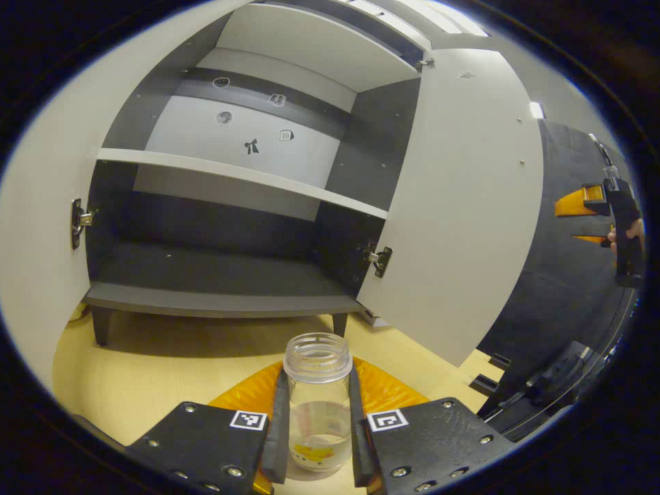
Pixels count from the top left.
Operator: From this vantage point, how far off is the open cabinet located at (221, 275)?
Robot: 0.358 m
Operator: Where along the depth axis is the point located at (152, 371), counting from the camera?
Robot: 0.185 m
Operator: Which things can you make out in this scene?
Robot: I can see a cabinet with shelves and white doors, a clear jar, black and orange gripper parts with square printed markers, and a light wood-coloured surface.
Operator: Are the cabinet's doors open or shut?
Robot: Wide open
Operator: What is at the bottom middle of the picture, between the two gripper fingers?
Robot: It is a clear jar with a threaded neck and no lid.
